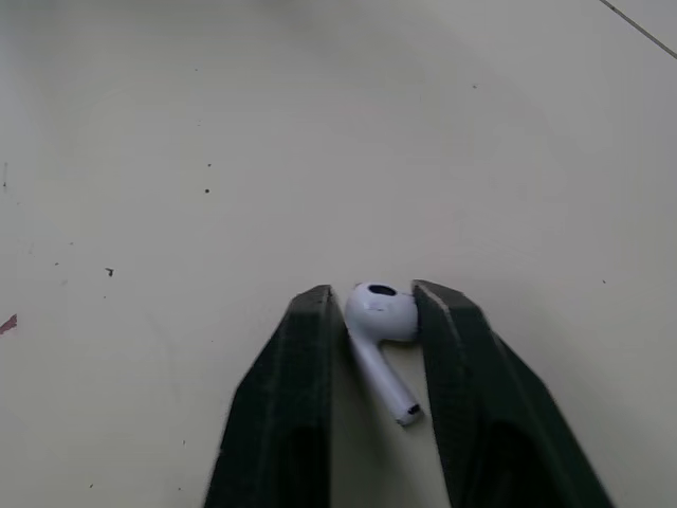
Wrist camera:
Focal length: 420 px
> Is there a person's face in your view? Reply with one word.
No
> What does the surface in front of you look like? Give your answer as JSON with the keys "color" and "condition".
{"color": "off-white", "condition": "marked with small dark specks"}
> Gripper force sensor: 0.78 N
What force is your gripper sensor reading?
My gripper force sensor reads 0.78 N.
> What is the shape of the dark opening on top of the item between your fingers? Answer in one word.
Oval
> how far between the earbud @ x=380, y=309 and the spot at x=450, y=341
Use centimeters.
2.2 cm
